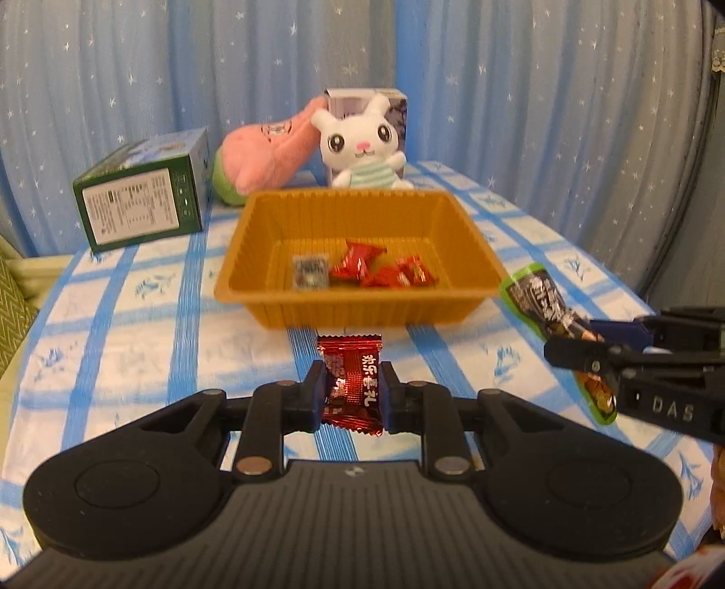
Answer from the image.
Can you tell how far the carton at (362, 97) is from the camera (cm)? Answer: ~50 cm.
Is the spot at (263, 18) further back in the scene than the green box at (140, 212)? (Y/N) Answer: Y.
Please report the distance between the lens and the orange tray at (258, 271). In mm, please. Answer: ~363 mm.
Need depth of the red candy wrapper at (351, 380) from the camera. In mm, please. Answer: ~153 mm.
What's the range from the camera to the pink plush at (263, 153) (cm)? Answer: ~51 cm.
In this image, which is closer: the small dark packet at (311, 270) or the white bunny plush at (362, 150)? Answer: The small dark packet.
